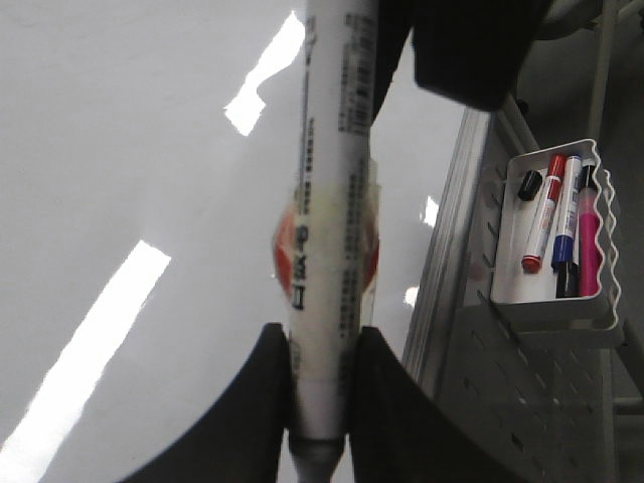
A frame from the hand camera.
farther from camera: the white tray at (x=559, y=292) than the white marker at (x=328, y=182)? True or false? true
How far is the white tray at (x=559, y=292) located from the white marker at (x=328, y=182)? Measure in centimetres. 38 cm
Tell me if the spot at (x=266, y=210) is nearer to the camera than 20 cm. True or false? false
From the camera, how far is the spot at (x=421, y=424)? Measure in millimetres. 76 mm
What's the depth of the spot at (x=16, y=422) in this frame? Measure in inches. 8 in
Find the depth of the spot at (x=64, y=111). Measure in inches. 13 in
